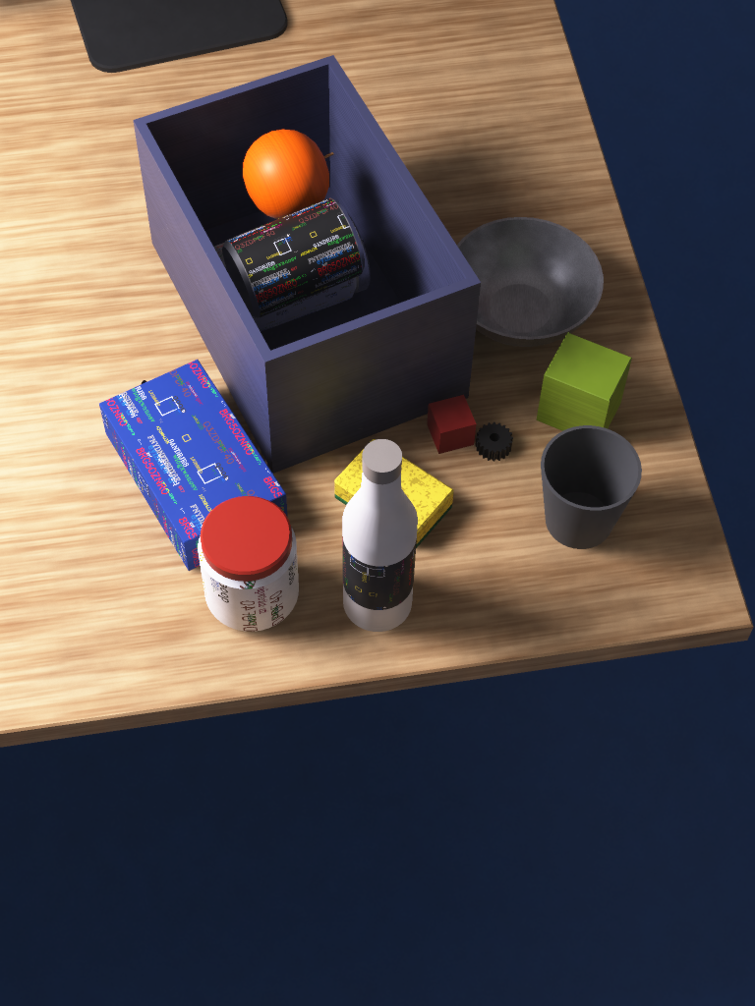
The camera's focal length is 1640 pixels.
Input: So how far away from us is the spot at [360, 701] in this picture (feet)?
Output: about 7.3 feet
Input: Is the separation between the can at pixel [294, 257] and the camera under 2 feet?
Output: no
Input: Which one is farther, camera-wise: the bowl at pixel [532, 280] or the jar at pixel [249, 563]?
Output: the bowl
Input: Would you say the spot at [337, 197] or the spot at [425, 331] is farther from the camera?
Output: the spot at [337, 197]
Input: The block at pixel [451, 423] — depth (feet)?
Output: about 4.9 feet
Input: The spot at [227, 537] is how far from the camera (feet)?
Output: about 4.4 feet
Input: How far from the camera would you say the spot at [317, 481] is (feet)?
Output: about 4.9 feet
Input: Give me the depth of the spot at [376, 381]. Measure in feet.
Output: about 4.7 feet
